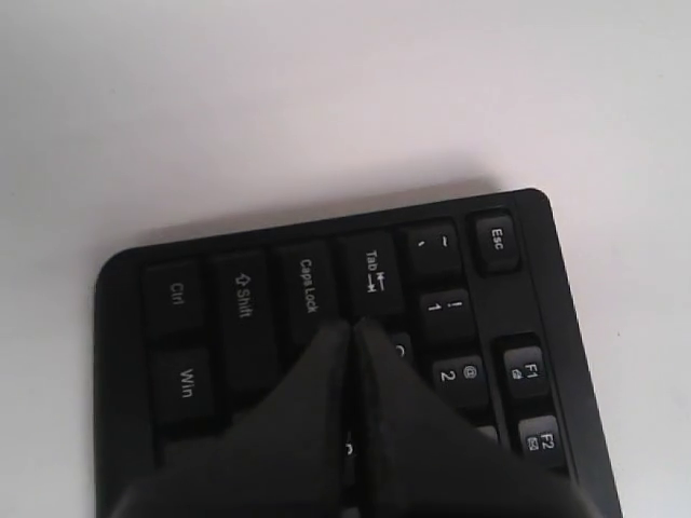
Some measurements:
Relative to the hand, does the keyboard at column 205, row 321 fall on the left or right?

left

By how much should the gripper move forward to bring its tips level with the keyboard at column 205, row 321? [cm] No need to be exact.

4

